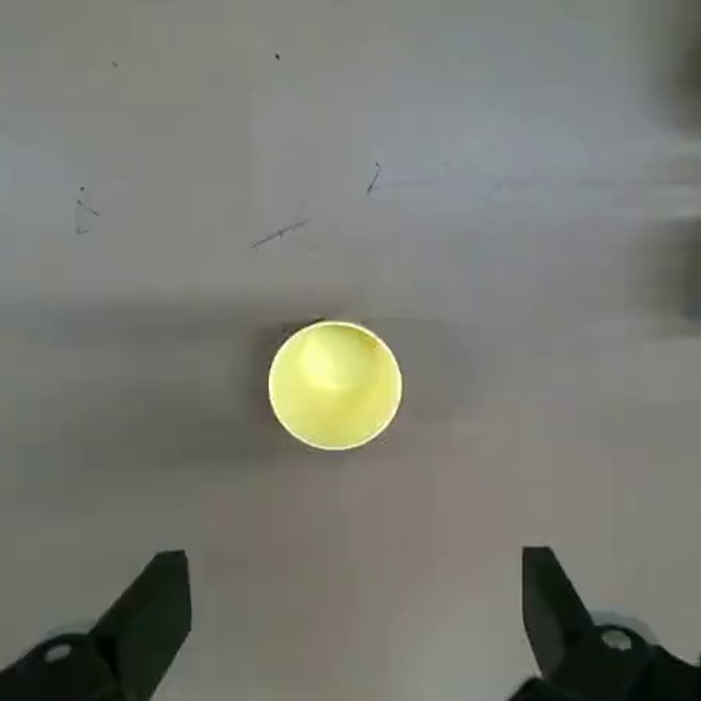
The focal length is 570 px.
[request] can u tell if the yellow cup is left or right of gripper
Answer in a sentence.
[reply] The lateral correction needed for the yellow cup is to the left.
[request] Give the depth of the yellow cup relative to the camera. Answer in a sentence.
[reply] The distance from the camera to the yellow cup comes out to 38.2 cm.
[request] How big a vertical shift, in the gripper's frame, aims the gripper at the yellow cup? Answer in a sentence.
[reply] Aligning the fingers with the yellow cup, as seen in the wrist camera, takes a vertical move of 0.7 cm up.
